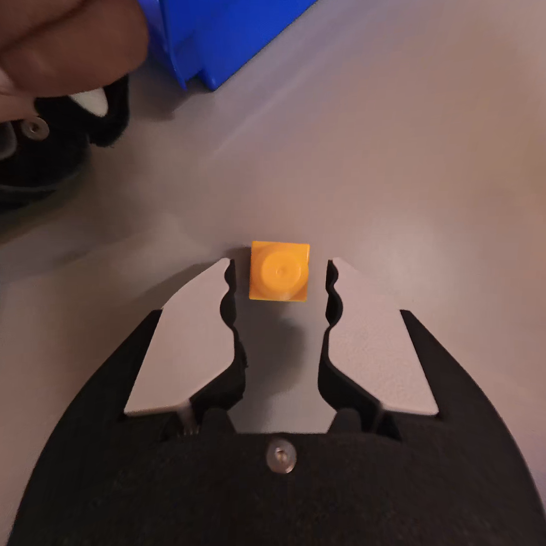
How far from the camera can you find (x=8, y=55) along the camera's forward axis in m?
0.07

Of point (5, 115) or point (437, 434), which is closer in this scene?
point (437, 434)

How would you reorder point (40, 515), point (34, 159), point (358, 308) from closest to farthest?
1. point (40, 515)
2. point (358, 308)
3. point (34, 159)

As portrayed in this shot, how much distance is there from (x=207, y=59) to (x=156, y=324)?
14.3 centimetres

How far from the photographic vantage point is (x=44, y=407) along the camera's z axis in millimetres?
174

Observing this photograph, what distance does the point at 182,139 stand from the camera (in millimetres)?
171

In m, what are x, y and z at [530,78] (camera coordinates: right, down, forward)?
(0.177, -0.133, 0.172)

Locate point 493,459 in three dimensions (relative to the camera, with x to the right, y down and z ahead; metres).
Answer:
(0.046, 0.039, 0.050)

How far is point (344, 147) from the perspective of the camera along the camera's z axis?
17.2cm

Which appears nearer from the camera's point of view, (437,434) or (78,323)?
(437,434)

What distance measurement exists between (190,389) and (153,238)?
0.13 meters

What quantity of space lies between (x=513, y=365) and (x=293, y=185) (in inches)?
8.03

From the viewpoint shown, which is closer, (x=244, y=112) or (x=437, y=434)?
(x=437, y=434)

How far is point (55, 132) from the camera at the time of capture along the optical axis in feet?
0.51

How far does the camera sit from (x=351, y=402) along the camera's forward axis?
0.219 ft

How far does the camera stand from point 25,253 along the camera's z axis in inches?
6.75

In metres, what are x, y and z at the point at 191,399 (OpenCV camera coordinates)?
(-0.020, 0.032, 0.063)

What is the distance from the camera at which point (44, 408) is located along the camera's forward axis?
0.17 metres

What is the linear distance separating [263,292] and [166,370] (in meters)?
0.07

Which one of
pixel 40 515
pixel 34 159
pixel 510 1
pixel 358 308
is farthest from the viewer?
pixel 510 1

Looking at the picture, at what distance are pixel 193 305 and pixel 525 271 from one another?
225 millimetres

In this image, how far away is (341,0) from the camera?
0.557ft

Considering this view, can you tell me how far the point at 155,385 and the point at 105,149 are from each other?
0.557 ft
